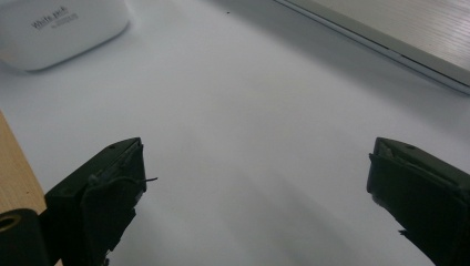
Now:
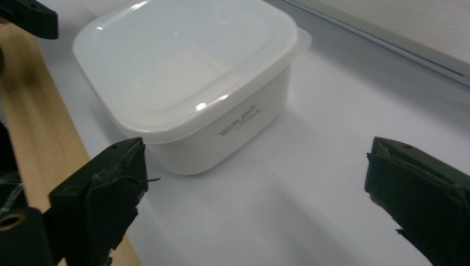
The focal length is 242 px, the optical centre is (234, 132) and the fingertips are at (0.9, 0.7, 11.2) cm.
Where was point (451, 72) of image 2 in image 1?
[378, 45]
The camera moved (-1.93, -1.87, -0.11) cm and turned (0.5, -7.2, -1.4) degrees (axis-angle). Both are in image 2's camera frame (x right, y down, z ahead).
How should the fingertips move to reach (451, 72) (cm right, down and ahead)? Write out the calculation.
Same point in image 1: (378, 45)
Lens distortion: small
Corrected for the turn = (378, 45) rotated by (-0.5, 7.2, 1.4) degrees = (425, 44)
Disparity in y = 44 − 72 = -28 px
Pixels from centre = 44 − 132 = -88 px
Depth = (focal length × move down − pixels from centre × move ahead) ÷ disparity = (242 × (-1.87) − (-88) × (-0.11)) ÷ (-28) = (-452.54 − 9.68) ÷ (-28) = -462.22 ÷ (-28) = 16.5 cm
Right of the camera ≈ 15.0 cm
Down from the camera ≈ -4.1 cm
From the fingertips = (right, down, depth) − fingertips = (15.0, -4.1, 16.5) − (0.9, 0.7, 11.2) = (14.1, -4.8, 5.3) cm
Is that point where the fingertips would close? no
